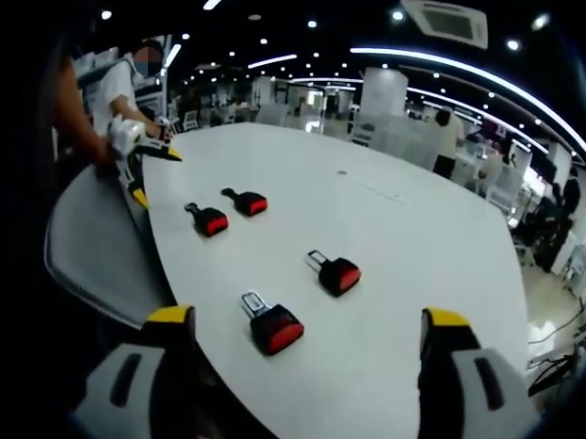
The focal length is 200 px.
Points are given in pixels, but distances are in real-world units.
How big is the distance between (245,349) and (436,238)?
0.458 m

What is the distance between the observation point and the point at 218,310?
232 mm

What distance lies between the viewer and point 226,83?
16.339 feet

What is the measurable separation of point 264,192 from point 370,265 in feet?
1.070

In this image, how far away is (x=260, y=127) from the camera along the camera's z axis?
5.176 ft

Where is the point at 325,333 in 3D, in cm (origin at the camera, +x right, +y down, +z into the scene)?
(3.9, 14.0, 21.6)

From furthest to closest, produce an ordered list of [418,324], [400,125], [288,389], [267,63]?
[267,63], [400,125], [418,324], [288,389]

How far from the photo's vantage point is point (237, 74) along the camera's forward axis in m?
5.008

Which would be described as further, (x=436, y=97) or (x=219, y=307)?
(x=436, y=97)

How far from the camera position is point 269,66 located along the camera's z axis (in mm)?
5149

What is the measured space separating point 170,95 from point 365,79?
572.0 cm

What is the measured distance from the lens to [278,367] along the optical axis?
0.176m

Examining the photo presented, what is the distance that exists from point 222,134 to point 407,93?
19.972 feet

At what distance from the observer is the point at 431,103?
13.819 ft

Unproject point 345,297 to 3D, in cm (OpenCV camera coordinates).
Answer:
(7.4, 11.1, 26.3)

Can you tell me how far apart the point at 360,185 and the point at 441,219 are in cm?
28.1

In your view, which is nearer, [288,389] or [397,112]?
[288,389]

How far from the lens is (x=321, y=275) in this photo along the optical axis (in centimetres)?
28.1

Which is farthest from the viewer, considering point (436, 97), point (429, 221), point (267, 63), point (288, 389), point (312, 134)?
point (267, 63)

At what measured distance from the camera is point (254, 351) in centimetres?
19.1

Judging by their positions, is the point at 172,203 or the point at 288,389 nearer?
the point at 288,389

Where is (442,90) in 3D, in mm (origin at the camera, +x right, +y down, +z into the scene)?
(4423, -3915, 3741)

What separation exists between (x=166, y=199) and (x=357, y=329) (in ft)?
1.777
